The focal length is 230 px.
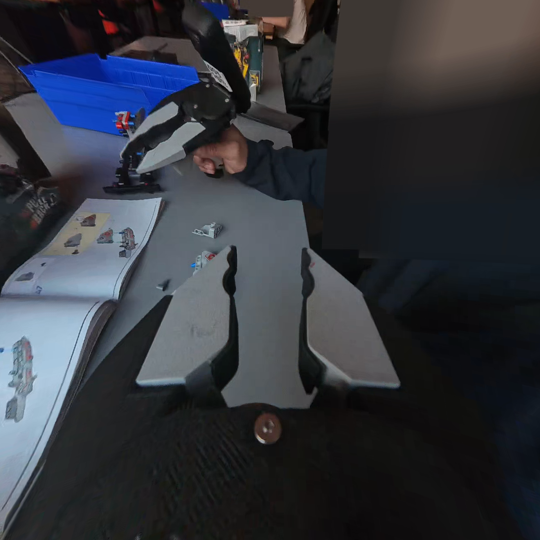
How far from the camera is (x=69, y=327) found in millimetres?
216

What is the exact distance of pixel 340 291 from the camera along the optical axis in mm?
95

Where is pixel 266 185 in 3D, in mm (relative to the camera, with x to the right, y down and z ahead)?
(-7, -145, 389)

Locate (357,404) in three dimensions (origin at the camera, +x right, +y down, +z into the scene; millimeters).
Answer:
(23, 36, 61)

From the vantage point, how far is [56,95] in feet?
1.569

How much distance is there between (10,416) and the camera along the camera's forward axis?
0.606 feet

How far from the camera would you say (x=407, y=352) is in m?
0.071

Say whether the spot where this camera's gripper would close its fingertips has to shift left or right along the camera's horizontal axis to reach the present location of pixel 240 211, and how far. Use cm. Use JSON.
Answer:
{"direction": "left", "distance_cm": 4.9}

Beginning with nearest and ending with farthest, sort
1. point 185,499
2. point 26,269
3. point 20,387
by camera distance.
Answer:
point 185,499 → point 20,387 → point 26,269

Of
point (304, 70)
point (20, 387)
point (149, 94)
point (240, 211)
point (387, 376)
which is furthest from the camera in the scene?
point (304, 70)

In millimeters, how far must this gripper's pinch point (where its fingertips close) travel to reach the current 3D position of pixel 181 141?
230

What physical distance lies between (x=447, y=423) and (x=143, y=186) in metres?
0.450

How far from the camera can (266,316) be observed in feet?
0.871

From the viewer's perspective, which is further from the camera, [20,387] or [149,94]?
[149,94]

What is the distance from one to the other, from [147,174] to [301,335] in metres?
0.434

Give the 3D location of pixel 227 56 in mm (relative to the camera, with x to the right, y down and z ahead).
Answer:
(-49, -245, 260)

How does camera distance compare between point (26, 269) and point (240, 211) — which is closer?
point (26, 269)

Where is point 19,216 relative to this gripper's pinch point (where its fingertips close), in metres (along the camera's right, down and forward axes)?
(-0.309, -0.051, 0.127)

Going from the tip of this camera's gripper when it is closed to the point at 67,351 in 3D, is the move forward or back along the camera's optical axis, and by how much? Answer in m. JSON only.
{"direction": "forward", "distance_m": 0.055}

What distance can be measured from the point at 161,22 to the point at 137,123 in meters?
5.795

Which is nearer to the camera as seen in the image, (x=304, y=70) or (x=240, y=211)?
(x=240, y=211)

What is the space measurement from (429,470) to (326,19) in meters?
3.242

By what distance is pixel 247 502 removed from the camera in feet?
0.132

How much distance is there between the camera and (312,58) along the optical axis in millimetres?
895

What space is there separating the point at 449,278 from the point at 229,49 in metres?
0.347

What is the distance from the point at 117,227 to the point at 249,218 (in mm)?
197

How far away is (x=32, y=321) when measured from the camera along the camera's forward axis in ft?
0.716
